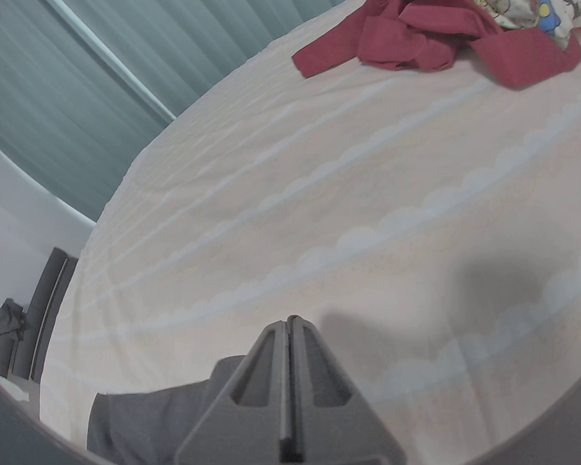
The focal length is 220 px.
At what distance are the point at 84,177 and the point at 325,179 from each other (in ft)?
7.415

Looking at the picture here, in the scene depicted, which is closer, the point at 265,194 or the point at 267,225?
the point at 267,225

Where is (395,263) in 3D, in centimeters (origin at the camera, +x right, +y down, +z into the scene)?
(5.8, 1.8, 11.2)

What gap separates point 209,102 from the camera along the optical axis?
65.8 cm

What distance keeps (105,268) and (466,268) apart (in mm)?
567

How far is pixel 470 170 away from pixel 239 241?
18.2cm

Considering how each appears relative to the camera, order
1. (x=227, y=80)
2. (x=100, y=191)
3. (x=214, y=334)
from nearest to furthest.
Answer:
(x=214, y=334) < (x=227, y=80) < (x=100, y=191)

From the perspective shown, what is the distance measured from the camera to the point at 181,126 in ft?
2.306

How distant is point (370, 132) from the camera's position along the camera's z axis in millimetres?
168

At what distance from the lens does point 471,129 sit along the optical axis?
117 mm

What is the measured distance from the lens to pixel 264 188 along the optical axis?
20.7 cm

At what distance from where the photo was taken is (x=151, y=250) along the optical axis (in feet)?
0.918

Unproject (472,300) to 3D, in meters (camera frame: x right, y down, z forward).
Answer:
(0.086, 0.034, 0.083)

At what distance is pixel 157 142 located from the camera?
862 mm

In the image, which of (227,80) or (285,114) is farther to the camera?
(227,80)

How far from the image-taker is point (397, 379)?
0.280 feet

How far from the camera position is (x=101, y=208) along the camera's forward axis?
66.41 inches

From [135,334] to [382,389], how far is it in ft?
0.824

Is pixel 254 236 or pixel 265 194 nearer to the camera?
pixel 254 236

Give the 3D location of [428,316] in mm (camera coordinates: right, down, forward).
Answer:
(66, 41, 92)

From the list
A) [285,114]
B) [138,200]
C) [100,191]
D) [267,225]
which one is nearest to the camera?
[267,225]

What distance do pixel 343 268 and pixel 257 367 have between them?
0.253ft

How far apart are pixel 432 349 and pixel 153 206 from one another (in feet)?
1.490
